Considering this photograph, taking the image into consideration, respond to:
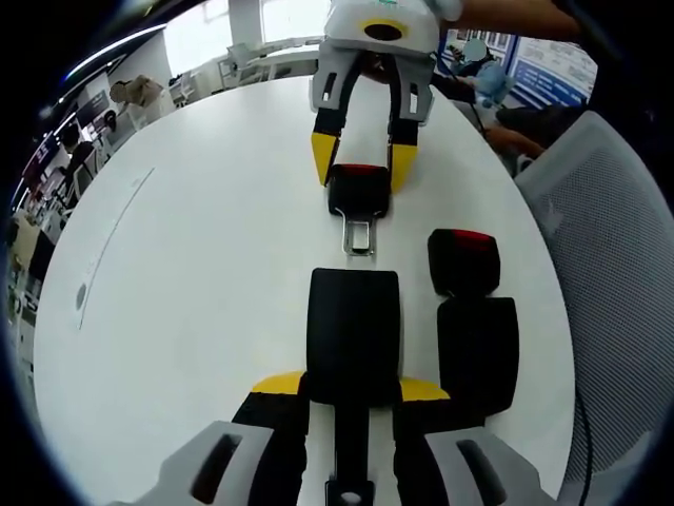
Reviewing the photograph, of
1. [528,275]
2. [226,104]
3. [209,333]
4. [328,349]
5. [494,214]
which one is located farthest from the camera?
[226,104]

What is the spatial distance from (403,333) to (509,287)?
11.0cm

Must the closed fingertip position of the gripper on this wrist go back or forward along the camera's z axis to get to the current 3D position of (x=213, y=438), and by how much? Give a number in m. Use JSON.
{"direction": "back", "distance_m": 0.069}

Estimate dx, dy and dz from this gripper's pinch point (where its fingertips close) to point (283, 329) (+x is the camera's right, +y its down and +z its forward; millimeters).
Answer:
(-45, -17, 27)

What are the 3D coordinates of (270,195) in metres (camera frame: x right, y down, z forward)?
(-0.073, -0.069, 0.199)

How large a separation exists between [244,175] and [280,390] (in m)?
0.221

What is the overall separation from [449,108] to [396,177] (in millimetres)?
346

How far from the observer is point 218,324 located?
142 millimetres

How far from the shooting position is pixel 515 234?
0.186 meters

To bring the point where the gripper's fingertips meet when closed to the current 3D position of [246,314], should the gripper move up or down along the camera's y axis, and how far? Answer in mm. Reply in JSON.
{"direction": "up", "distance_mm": 25}

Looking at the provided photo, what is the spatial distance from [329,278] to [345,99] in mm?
152

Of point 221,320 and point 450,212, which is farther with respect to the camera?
point 450,212

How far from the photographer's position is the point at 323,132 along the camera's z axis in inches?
6.42

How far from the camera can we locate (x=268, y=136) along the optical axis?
25.8 centimetres

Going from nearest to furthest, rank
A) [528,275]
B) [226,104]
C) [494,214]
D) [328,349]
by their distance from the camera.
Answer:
1. [328,349]
2. [528,275]
3. [494,214]
4. [226,104]

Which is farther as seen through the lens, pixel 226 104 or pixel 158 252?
pixel 226 104

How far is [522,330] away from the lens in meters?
0.140

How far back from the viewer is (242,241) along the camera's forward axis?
0.572 feet

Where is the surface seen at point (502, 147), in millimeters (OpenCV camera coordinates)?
(567, -433, 565)

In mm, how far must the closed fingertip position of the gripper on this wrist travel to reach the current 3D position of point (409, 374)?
42

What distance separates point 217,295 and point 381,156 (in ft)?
0.723

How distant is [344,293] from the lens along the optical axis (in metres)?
0.121

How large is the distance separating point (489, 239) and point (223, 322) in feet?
0.680

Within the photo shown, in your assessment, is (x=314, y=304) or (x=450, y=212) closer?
(x=314, y=304)

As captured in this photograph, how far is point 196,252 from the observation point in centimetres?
16.9

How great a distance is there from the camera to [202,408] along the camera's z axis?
111 mm

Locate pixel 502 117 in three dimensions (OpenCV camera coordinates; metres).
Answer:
(0.707, -0.673, 0.638)
